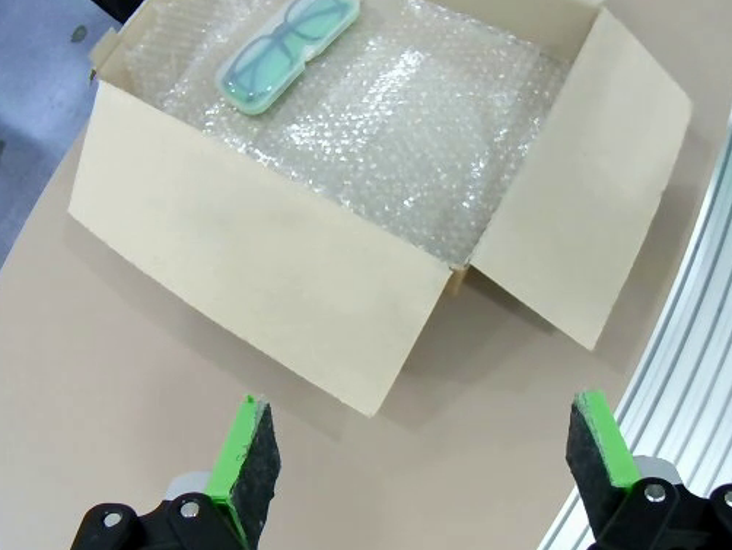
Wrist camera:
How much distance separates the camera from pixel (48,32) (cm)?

177.2 cm

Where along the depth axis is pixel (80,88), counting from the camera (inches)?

66.0 in

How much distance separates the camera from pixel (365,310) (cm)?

35.9 cm

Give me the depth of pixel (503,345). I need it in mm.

420 mm

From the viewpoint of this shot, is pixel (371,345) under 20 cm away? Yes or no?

no

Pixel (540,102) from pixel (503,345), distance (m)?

0.221 m

